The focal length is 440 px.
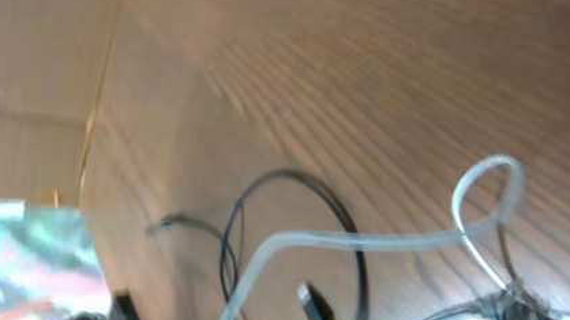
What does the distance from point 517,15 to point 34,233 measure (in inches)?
40.86

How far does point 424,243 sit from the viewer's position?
28.8 centimetres

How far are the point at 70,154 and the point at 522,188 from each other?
35.83 inches

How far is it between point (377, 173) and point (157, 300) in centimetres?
42.9

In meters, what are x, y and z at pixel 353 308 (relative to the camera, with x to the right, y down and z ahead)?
(0.053, 0.114, 0.332)

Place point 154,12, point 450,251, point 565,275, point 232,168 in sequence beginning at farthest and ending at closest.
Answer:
point 154,12 → point 232,168 → point 450,251 → point 565,275

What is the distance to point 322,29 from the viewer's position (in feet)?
1.26

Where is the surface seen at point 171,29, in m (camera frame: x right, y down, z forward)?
(-0.159, -0.182, 0.633)

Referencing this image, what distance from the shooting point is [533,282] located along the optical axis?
0.23 meters

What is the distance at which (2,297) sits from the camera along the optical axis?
101.6 cm

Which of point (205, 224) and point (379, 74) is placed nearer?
point (379, 74)

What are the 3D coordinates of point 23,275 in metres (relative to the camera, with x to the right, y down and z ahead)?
(-0.613, 0.272, 1.019)

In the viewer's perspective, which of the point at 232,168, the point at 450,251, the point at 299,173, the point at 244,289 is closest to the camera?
the point at 450,251

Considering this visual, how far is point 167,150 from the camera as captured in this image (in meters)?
0.62

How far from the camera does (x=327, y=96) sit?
37.2 centimetres

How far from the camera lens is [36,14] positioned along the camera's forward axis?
78.4 centimetres

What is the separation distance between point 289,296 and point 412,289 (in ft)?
0.44

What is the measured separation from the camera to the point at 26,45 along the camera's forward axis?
2.628 ft

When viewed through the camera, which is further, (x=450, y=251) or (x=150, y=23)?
(x=150, y=23)

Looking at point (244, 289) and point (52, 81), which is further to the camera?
point (52, 81)

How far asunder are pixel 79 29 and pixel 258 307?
0.66 metres

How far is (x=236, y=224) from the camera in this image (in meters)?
0.47

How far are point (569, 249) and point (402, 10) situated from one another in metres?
0.19
